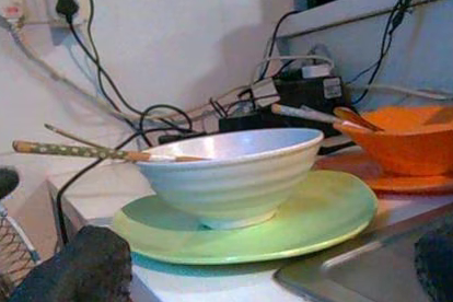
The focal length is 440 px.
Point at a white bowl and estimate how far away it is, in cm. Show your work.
Pixel: (232, 189)
Opposite edges: (154, 189), (308, 171)
Apparent size = √((308 - 154)² + (189 - 171)²) = 155 px
Actual size ≈ 11.9 cm
Distance from the camera = focal length × actual size / apparent size = 440 × 11.9 / 155 = 33.8 cm
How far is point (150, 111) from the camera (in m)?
0.837
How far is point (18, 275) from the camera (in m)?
0.506
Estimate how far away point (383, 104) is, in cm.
75.2
